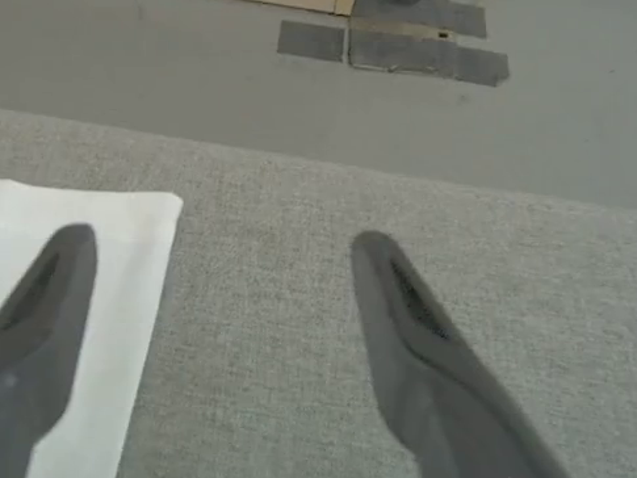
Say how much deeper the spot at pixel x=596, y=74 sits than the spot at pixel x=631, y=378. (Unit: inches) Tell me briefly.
Looks like 21.8 inches.
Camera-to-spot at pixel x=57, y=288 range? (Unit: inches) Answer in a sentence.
I'd say 3.5 inches.
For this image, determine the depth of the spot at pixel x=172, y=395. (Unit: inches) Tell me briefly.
6.5 inches.
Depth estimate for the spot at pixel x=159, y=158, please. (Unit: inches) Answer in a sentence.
I'd say 8.3 inches.
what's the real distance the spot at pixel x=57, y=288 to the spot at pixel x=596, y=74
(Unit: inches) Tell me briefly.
Close to 30.2 inches.
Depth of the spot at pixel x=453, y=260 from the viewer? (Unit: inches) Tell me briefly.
Maybe 8.3 inches.
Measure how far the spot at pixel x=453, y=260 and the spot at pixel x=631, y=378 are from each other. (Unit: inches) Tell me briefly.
Roughly 2.2 inches in a straight line.
